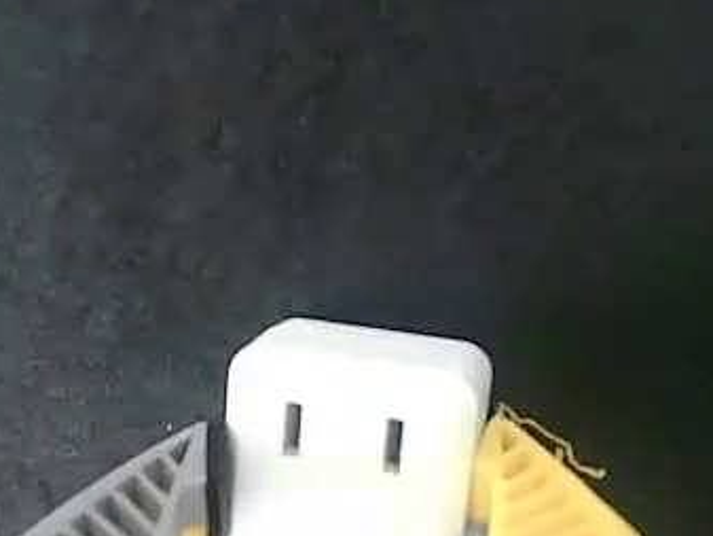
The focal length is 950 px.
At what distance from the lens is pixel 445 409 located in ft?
0.392

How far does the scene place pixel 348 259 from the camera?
0.138 meters

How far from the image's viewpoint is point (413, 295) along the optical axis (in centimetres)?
13.7

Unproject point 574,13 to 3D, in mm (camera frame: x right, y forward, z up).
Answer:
(28, 129, 33)

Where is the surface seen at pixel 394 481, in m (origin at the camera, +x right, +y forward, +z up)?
(0.005, 0.121, -0.027)

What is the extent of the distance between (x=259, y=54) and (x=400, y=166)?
0.086ft

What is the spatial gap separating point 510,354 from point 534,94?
0.035 metres

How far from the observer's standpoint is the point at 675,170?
0.422ft

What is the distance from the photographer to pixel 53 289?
149 millimetres

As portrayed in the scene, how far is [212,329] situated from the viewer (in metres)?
0.144

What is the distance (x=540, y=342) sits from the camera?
5.28 inches

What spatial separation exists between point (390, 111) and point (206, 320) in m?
0.041

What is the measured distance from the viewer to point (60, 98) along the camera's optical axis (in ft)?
0.477

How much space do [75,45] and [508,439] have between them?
0.281 ft

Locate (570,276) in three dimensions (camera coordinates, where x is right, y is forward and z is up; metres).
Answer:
(0.029, 0.132, -0.001)

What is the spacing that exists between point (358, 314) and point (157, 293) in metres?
0.032

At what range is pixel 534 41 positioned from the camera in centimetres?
13.1

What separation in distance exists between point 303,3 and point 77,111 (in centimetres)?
3.8
